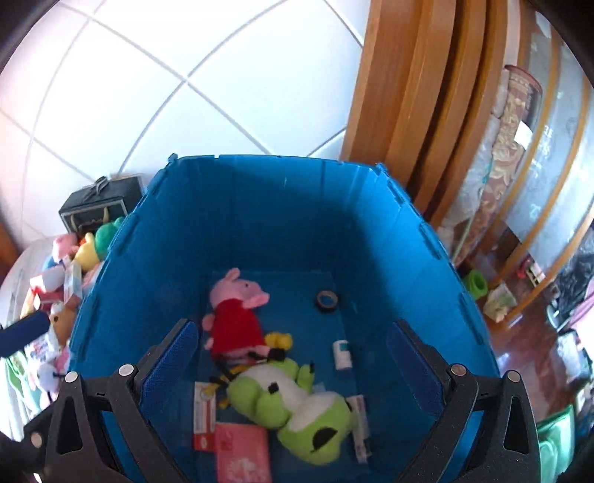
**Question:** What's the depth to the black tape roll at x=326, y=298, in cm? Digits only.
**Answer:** 52.4

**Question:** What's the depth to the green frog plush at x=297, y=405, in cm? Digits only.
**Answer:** 28.4

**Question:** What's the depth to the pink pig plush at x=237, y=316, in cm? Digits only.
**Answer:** 39.1

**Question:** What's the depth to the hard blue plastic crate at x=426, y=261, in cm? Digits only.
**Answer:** 26.3

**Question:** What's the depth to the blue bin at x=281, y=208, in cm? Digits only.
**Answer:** 45.5

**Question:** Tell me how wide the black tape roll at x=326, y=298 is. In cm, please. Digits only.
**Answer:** 5.7

